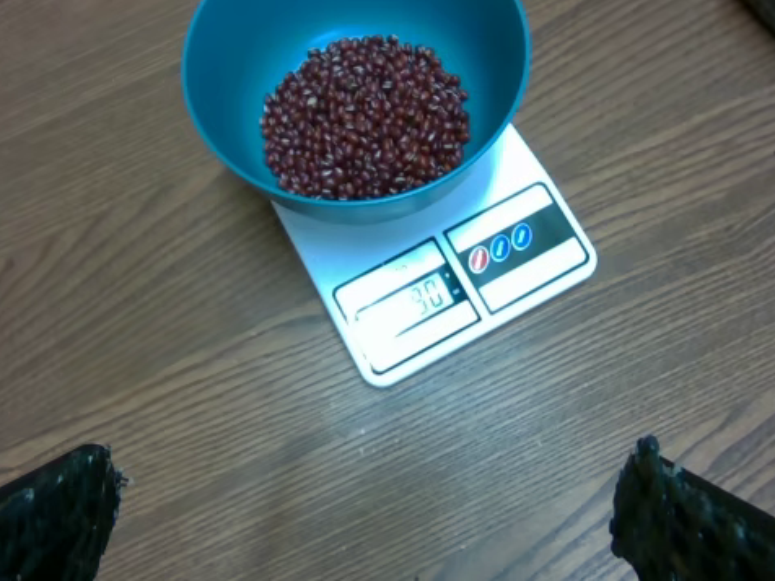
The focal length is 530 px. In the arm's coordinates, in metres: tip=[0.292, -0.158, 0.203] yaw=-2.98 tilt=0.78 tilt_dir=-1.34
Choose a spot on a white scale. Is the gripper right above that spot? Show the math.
White scale: pixel (425, 277)
Going straight down, the gripper lands at: (396, 468)
Offset right in the picture ≈ 0.017 m
Offset up in the picture ≈ 0.104 m
Picture right, in the arm's axes = (cos(yaw), sin(yaw)) = (cos(-2.98), sin(-2.98)) = (-0.987, -0.161)
Picture up, in the arm's axes = (-sin(yaw), cos(yaw)) = (0.161, -0.987)
Move = offset right · picture right + offset up · picture up = 0.017 · (-0.987, -0.161) + 0.104 · (0.161, -0.987) = (0.000, -0.105) m
Goal = tip + move = (0.292, -0.158) + (0.000, -0.105) = (0.292, -0.263) m
Distance to move = √(0.000² + (-0.105)²) = 0.105 m
Lined up (within 0.02 m)? 0.105 ≥ 0.02, so no
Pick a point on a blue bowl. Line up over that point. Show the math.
Blue bowl: pixel (254, 33)
Going straight down, the gripper lands at: (396, 468)
Offset right in the picture ≈ -0.078 m
Offset up in the picture ≈ 0.232 m
Picture right, in the arm's axes = (cos(yaw), sin(yaw)) = (cos(-2.98), sin(-2.98)) = (-0.987, -0.161)
Picture up, in the arm's axes = (-sin(yaw), cos(yaw)) = (0.161, -0.987)
Move = offset right · picture right + offset up · picture up = -0.078 · (-0.987, -0.161) + 0.232 · (0.161, -0.987) = (0.114, -0.216) m
Goal = tip + move = (0.292, -0.158) + (0.114, -0.216) = (0.406, -0.374) m
Distance to move = √(0.114² + (-0.216)²) = 0.244 m
Already lined up (within 0.02 m)? 0.244 ≥ 0.02, so no
